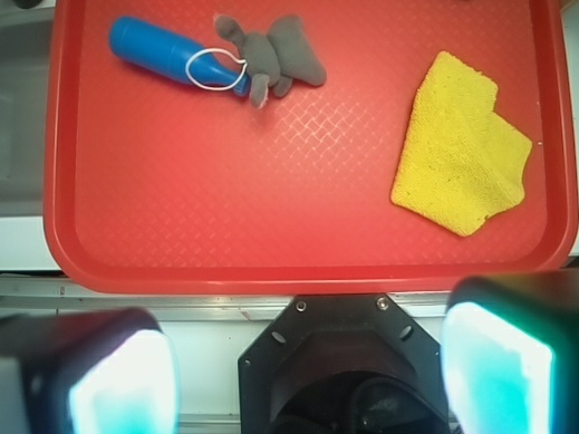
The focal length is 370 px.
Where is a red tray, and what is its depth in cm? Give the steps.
Location: (310, 251)
Edges: (48, 111), (570, 111)
Size in pixels = 570 - 48 = 522 px
Real size ≈ 40.7 cm
Depth = focal length × real size / size in pixels = 370 × 40.7 / 522 = 28.8 cm
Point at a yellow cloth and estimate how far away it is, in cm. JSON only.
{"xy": [460, 145], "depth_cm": 27.0}
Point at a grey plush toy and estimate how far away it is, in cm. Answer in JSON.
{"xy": [277, 55], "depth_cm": 25.9}
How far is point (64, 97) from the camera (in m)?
0.273
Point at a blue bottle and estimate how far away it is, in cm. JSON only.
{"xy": [165, 52], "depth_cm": 25.7}
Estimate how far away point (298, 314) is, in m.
0.267
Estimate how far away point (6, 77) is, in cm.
29.6
